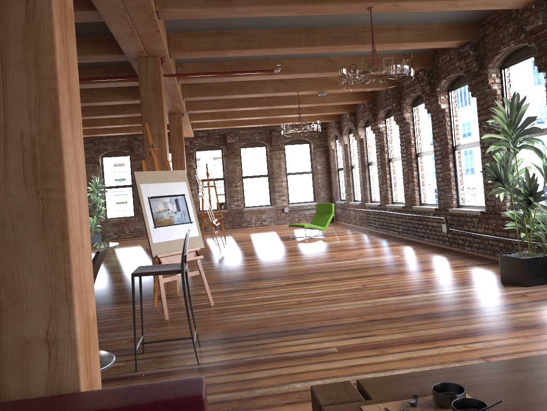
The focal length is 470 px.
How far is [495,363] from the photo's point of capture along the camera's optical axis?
5.79 ft

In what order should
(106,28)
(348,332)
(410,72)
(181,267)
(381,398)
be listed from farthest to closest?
(106,28) → (410,72) → (348,332) → (181,267) → (381,398)

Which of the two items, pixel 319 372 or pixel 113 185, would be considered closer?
pixel 319 372

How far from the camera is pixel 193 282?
6.87 metres

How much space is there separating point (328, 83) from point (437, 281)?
4990 millimetres

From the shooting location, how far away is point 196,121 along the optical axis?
12.1m

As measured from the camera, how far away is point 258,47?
6.30 m

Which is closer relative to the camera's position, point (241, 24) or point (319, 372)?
point (319, 372)

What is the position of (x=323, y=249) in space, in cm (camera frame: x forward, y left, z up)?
(923, -97, -129)

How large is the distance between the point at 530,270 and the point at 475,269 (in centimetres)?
117

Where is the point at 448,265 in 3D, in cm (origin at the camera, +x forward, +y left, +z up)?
(664, -246, -114)

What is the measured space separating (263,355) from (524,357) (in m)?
2.19

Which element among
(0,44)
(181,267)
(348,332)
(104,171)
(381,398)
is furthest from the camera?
(104,171)

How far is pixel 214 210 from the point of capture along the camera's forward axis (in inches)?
610

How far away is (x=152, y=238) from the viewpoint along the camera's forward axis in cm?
503

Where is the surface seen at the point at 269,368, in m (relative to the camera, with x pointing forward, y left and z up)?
(3.34, 0.03, -1.30)

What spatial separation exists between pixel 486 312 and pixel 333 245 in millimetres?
5456

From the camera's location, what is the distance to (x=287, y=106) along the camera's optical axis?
10890 mm

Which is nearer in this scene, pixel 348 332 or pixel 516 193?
pixel 348 332

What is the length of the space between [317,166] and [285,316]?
37.4ft

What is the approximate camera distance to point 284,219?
15640 millimetres

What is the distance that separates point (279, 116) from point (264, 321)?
8.49m

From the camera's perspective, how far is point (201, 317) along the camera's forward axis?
4.89m
